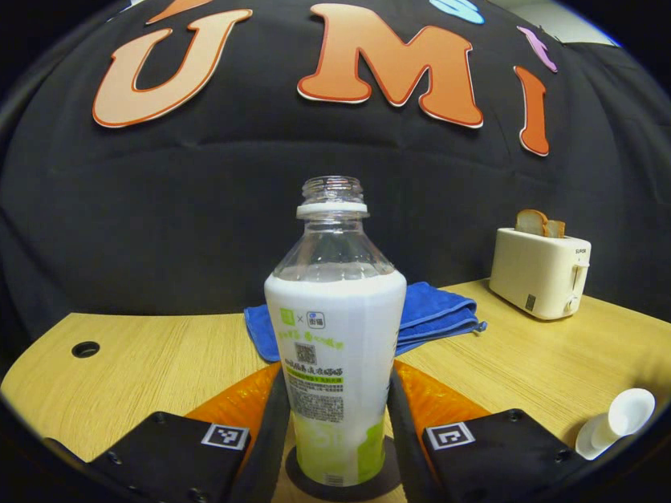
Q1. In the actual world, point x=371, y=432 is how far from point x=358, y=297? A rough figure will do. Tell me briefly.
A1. 4 in

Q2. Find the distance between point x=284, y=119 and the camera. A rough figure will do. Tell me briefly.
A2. About 13 in from the camera.

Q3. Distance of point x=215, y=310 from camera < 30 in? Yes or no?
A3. yes

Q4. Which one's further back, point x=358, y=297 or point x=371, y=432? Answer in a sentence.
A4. Point x=371, y=432 is more distant.

